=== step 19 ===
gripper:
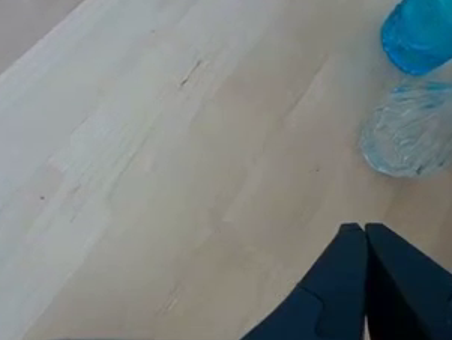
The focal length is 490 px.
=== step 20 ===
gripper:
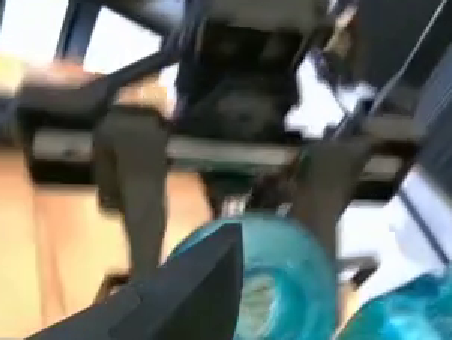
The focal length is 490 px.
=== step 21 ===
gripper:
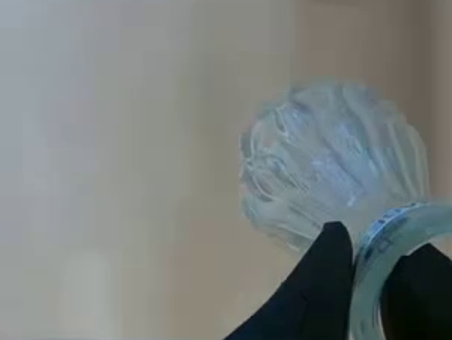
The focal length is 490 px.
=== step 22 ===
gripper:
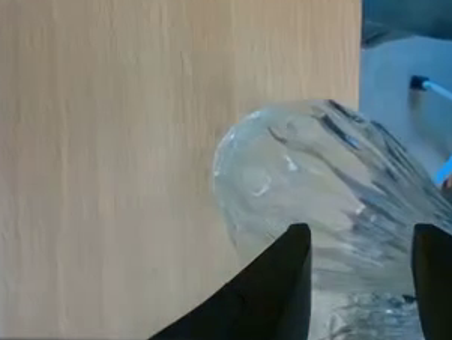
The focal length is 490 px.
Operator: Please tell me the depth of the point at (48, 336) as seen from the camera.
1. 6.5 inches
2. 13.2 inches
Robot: 1. 6.5 inches
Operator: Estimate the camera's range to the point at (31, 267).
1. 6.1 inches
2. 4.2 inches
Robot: 1. 6.1 inches
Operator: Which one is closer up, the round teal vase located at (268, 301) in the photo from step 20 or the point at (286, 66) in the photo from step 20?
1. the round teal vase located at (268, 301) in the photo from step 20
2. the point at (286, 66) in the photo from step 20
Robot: 1. the round teal vase located at (268, 301) in the photo from step 20
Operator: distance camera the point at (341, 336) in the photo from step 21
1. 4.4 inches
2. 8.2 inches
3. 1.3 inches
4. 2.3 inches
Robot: 4. 2.3 inches
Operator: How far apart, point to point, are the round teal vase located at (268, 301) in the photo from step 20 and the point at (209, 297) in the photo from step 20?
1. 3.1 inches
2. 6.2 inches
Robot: 1. 3.1 inches
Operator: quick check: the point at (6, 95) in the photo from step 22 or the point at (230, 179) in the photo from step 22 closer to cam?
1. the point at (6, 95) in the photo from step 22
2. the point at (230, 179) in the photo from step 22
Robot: 1. the point at (6, 95) in the photo from step 22
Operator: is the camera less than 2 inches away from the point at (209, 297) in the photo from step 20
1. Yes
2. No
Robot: 2. No
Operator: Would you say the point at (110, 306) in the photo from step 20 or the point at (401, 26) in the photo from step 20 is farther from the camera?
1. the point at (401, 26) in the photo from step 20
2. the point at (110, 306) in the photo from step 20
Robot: 1. the point at (401, 26) in the photo from step 20
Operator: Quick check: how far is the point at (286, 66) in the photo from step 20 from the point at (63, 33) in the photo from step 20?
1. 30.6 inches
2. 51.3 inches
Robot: 2. 51.3 inches
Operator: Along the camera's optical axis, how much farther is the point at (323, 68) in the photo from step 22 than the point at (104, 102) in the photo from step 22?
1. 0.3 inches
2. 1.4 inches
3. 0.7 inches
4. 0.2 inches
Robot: 2. 1.4 inches
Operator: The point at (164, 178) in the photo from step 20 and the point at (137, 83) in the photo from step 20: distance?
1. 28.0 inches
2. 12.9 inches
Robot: 2. 12.9 inches
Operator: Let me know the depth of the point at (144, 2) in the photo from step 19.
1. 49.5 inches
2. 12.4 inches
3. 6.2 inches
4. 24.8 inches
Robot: 2. 12.4 inches
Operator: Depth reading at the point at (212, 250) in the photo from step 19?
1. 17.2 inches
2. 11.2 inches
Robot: 2. 11.2 inches
